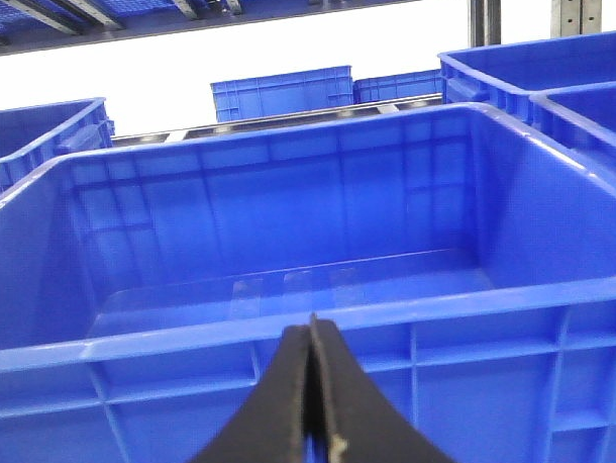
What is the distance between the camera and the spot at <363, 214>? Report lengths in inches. About 20.8 in.
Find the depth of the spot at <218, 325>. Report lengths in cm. Roughly 21.8 cm from the viewpoint.
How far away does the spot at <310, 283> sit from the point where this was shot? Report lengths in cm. I'd estimate 52.6 cm.
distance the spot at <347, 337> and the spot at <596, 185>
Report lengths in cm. My estimate is 19.2 cm.
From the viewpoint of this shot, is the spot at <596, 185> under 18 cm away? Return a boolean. false
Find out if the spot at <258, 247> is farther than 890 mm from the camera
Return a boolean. false
